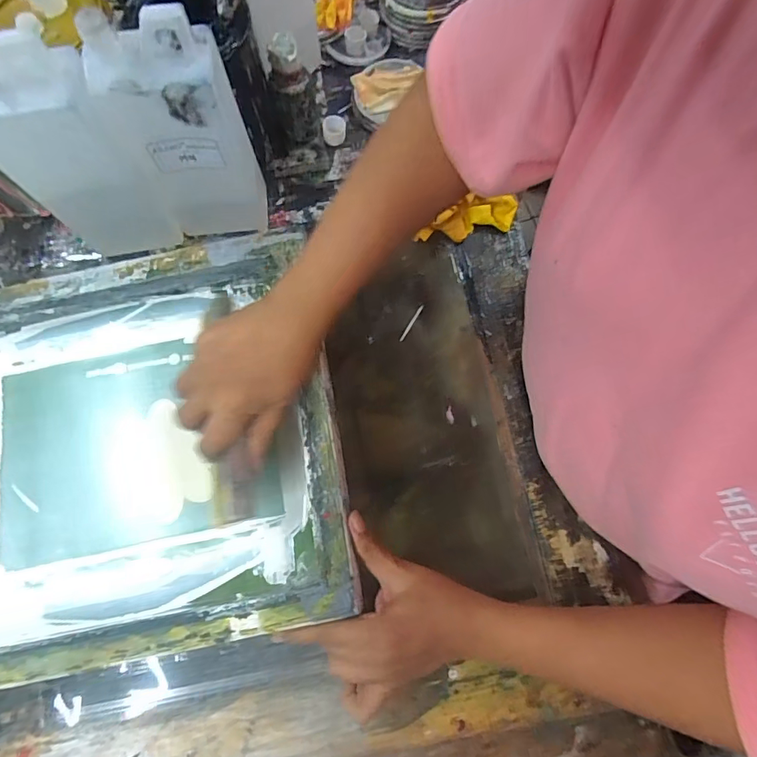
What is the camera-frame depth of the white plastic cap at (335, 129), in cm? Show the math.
Edges: (333, 114), (333, 147)
Physical size parallel to the image plane: about 3.9 cm
Size in pixels = 147 - 114 = 33 px
Focal length: about 460 px
Depth = focal length * physical size / size in pixels = 460 * 3.9 / 33 = 54.4 cm
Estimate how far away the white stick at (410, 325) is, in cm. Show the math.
Edges: (423, 304), (399, 342)
Physical size parallel to the image plane: about 4.7 cm
Size in pixels = sqrt((423 - 399)^2 + (342 - 304)^2) = 45 px
Depth = focal length * physical size / size in pixels = 460 * 4.7 / 45 = 48.0 cm
